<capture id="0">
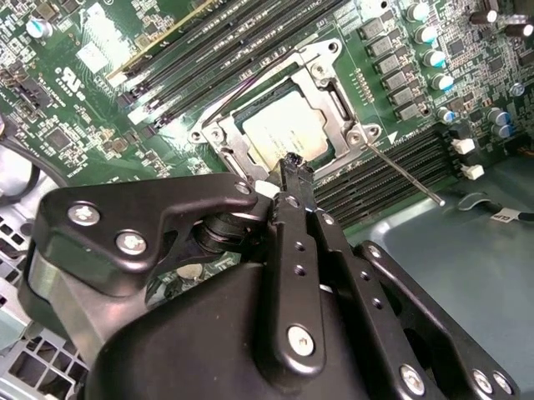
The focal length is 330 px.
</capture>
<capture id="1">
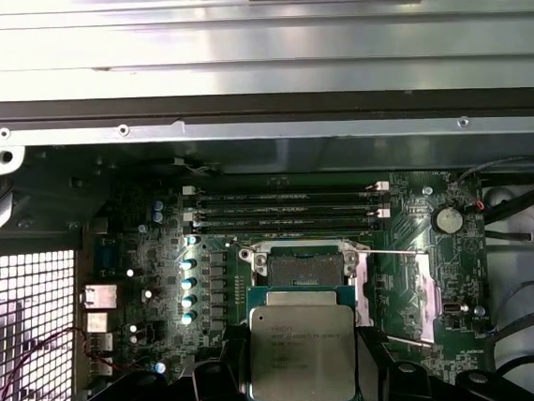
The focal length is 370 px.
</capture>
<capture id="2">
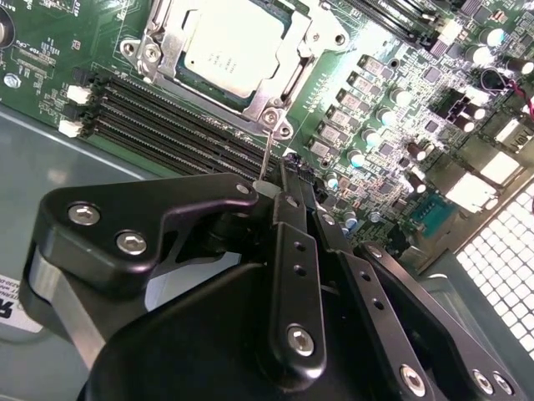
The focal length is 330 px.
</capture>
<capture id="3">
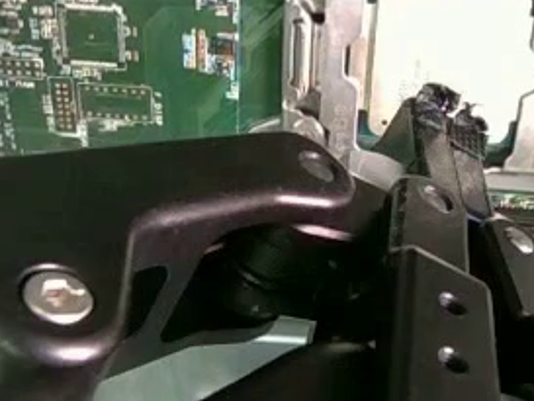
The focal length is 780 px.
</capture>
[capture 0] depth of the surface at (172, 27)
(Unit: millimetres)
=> 173 millimetres.
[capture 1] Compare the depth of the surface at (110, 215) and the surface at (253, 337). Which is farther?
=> The surface at (110, 215).
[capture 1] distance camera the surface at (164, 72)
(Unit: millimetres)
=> 327 millimetres.
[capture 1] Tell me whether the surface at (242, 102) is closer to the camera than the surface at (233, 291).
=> Yes.
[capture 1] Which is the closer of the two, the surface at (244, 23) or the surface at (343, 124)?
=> The surface at (343, 124).
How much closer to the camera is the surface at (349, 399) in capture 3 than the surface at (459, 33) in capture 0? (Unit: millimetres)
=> 95 millimetres.
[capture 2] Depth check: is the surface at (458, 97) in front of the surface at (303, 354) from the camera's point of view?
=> No.
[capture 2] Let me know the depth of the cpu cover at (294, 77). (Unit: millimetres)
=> 173 millimetres.
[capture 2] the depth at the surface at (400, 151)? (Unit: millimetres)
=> 198 millimetres.
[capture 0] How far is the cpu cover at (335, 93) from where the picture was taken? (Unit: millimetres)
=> 189 millimetres.
